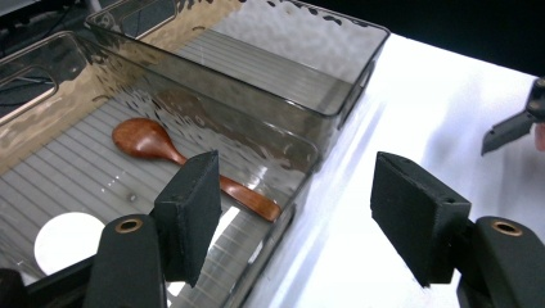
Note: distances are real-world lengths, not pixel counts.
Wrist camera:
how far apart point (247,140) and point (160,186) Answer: ~9 centimetres
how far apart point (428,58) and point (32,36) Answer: ~192 centimetres
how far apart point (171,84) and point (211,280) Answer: ~15 centimetres
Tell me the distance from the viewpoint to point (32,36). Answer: Its depth is about 148 centimetres.
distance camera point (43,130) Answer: I'd say 26 centimetres.
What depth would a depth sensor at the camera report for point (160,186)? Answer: The camera is 24 centimetres from point (160,186).
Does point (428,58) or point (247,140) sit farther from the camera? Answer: My answer is point (428,58).
